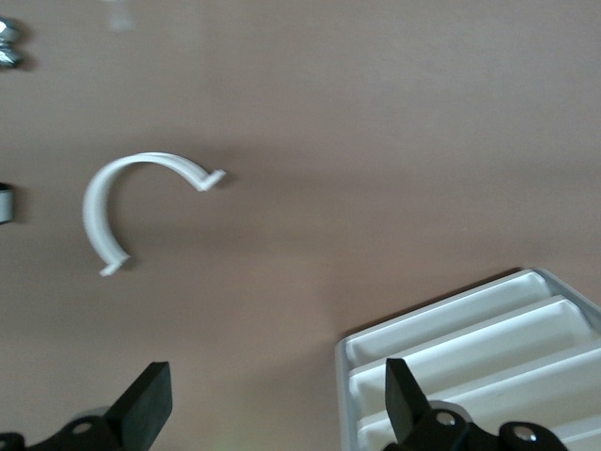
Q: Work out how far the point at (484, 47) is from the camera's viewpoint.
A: 15.0 inches
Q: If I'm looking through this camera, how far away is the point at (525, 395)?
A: 13.2 inches
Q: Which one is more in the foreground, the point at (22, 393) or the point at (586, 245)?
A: The point at (586, 245)
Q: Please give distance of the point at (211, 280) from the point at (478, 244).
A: 13.6 inches
